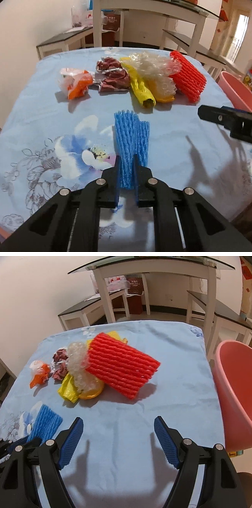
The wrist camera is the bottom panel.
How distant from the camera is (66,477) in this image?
10.4 cm

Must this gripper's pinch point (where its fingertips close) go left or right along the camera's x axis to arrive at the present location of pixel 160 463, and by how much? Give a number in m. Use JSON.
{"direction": "right", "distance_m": 0.046}

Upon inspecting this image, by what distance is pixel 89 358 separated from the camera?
140 mm

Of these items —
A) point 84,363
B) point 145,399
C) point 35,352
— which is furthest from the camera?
point 35,352

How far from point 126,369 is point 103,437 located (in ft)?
0.30

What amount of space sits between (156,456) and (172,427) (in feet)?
0.13

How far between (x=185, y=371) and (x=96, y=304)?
3.380ft

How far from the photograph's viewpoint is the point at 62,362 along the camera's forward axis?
0.21 m

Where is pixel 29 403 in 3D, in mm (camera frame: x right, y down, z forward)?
(-212, 44, 197)

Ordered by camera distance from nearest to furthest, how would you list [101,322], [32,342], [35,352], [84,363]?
1. [84,363]
2. [35,352]
3. [32,342]
4. [101,322]

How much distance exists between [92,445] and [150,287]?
1863mm

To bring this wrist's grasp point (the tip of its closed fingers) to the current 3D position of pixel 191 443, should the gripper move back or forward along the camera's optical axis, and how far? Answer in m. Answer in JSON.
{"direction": "back", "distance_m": 0.059}

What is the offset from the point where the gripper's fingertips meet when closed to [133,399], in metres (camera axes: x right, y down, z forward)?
(0.017, -0.017, 0.040)

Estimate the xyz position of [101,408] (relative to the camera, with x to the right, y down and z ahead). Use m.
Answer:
(-0.035, 0.039, 0.166)

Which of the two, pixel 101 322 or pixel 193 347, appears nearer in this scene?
pixel 193 347

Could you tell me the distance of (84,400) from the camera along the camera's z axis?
7.11 inches

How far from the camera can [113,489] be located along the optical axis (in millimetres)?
93

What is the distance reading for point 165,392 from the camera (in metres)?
0.17

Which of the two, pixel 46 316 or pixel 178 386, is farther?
pixel 46 316

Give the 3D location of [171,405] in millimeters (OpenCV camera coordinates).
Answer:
(61, 31, 151)

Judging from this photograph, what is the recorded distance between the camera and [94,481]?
0.334 feet

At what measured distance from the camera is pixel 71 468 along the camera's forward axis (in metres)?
0.11

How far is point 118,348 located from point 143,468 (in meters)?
0.15

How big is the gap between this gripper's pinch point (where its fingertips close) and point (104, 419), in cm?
3.7

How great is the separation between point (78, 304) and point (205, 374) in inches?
49.12

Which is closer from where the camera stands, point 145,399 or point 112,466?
point 112,466

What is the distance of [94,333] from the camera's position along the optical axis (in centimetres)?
30.8
